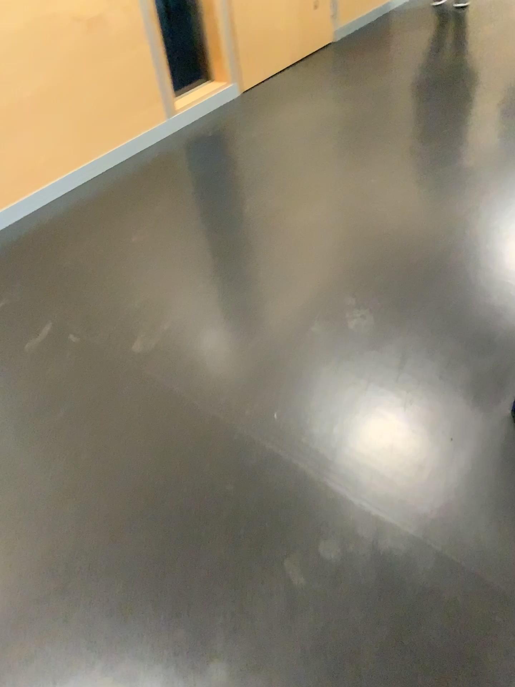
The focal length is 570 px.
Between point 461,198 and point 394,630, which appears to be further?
point 461,198

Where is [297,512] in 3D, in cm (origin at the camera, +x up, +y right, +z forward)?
(-44, 10, 141)

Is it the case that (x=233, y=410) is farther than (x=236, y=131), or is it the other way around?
(x=236, y=131)

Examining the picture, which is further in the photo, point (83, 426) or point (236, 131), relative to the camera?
point (236, 131)

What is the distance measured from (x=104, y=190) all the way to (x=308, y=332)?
1519 millimetres

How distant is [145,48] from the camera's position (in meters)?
2.89

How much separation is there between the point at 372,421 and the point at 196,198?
1.50 metres

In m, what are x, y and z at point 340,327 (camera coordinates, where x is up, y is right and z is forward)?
(0.03, 0.28, 1.88)

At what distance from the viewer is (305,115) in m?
3.19

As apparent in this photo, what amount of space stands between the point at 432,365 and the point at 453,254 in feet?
1.90

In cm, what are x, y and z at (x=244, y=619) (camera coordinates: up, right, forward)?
(-62, -3, 124)

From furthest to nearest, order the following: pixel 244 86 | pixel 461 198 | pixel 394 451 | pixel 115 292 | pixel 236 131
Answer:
pixel 244 86 > pixel 236 131 > pixel 461 198 > pixel 115 292 > pixel 394 451

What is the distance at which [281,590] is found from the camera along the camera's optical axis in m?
1.28

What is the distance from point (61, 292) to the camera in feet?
7.32

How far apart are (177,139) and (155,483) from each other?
224 centimetres

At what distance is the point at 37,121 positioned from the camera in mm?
2590

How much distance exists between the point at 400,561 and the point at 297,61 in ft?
11.5

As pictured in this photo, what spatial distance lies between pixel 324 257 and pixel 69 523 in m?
1.29

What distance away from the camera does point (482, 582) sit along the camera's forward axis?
1238 mm

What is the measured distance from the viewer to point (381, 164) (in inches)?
105

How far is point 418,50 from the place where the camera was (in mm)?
3793

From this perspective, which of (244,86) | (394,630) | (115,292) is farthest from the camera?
(244,86)

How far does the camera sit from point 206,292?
211 centimetres
